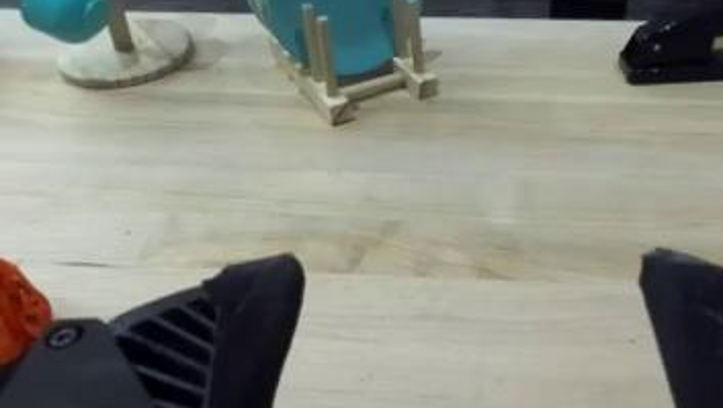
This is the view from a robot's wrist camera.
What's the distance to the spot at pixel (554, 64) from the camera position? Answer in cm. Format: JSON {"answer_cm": 56.4}
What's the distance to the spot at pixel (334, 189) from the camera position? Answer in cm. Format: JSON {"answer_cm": 46.7}
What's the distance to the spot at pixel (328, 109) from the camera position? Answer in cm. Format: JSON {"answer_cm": 51.5}
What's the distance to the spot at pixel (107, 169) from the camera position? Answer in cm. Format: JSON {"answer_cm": 50.7}
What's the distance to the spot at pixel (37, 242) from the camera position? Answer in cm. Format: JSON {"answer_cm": 45.6}
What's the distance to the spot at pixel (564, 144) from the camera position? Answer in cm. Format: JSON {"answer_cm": 48.1}
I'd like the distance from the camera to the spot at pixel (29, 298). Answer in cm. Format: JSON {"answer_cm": 35.5}
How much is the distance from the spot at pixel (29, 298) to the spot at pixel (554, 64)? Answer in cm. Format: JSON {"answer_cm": 39.0}
